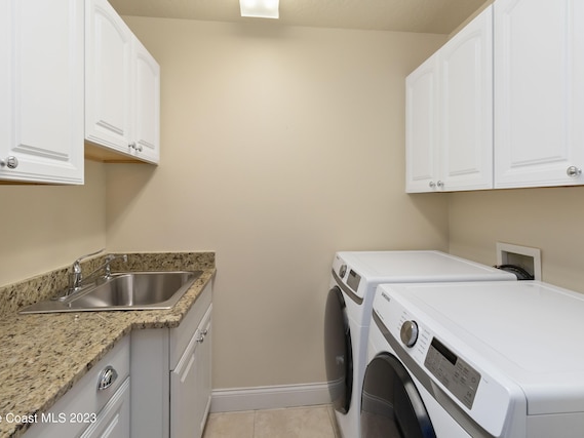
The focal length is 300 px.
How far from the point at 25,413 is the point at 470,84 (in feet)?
6.03

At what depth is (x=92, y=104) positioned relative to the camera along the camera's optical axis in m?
1.18

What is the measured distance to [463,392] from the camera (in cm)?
62

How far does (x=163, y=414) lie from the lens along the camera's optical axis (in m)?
1.12

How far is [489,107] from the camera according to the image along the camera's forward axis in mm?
1230

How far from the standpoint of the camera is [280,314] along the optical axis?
6.65 feet

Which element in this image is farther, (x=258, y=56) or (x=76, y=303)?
(x=258, y=56)

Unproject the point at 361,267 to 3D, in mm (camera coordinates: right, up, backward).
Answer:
(346, -239, -1483)

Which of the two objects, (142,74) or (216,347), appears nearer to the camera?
(142,74)

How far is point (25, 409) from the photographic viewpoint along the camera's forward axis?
0.63 meters

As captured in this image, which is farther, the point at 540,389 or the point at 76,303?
the point at 76,303

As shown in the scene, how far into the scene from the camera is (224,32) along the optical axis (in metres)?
1.95

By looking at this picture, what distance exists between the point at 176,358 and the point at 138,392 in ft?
0.54

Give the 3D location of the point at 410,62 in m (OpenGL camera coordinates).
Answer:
(0.82, 1.09, -2.08)

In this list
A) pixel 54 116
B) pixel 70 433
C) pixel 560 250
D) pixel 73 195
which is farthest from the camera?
pixel 73 195

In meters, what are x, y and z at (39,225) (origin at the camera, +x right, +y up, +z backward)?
(-1.14, -0.03, -1.37)

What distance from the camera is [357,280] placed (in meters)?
1.37

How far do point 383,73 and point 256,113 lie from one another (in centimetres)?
92

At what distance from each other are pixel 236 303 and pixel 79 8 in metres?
1.66

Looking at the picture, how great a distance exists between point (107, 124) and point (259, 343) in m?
1.54

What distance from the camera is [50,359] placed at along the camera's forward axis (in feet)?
2.75

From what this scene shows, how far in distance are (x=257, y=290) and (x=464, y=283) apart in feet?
4.07

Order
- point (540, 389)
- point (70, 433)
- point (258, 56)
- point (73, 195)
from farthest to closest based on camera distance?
point (258, 56), point (73, 195), point (70, 433), point (540, 389)
